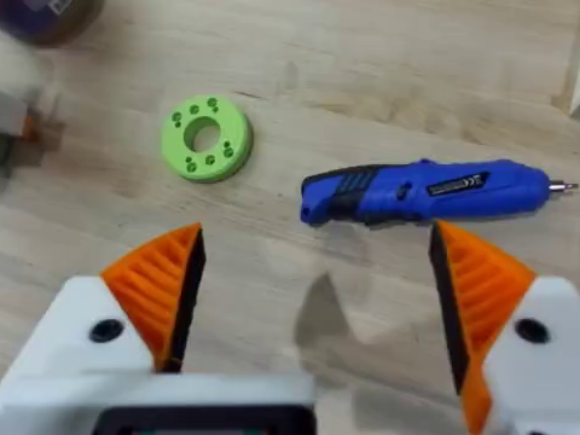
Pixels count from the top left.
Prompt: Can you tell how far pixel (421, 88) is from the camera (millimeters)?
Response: About 419 mm from the camera.

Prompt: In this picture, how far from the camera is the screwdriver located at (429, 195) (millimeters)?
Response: Roughly 353 mm from the viewpoint.

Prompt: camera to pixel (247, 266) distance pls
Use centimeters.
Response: It's about 41.4 cm away.

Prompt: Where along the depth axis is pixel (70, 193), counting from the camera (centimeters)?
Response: Maybe 47.0 cm.

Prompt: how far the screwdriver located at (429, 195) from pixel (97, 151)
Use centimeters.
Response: They're about 34.3 cm apart.

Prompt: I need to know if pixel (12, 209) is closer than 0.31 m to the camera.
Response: Nope

